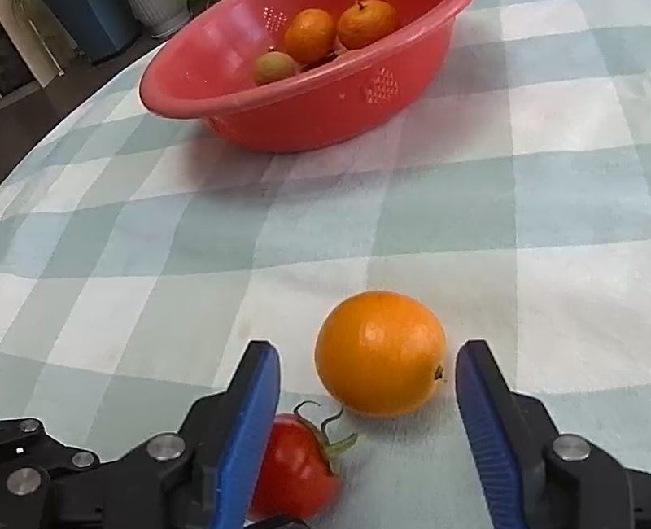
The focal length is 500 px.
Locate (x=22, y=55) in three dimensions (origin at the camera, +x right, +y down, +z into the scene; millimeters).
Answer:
(-1939, -1253, 2514)

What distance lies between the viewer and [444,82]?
9.73 inches

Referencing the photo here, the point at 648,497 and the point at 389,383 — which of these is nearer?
the point at 648,497

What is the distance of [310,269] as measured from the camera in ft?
0.640

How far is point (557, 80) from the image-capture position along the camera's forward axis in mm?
216

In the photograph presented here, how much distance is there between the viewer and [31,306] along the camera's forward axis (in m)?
0.255

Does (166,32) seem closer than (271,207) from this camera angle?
No

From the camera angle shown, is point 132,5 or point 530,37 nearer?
point 530,37

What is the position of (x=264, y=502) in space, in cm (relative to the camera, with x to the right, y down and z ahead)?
(-1.7, 6.4, 12.2)

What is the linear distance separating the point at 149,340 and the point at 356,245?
98mm

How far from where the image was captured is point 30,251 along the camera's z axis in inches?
11.54

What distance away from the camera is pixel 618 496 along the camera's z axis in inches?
2.49

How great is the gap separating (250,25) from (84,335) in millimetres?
228

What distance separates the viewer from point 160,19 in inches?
84.57

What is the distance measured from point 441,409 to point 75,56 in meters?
3.299

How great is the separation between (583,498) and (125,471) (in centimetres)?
7.5

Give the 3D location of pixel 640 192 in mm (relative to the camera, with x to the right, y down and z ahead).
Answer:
(117, -25, 157)

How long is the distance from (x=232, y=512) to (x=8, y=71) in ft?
11.882

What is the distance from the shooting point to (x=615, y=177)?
0.548 feet

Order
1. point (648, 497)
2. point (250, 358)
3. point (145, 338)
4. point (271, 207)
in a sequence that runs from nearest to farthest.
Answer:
1. point (648, 497)
2. point (250, 358)
3. point (145, 338)
4. point (271, 207)

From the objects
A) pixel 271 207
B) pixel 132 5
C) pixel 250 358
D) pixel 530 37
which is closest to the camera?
pixel 250 358

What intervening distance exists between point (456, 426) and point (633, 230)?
9.1cm

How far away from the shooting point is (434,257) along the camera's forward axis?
17.5cm
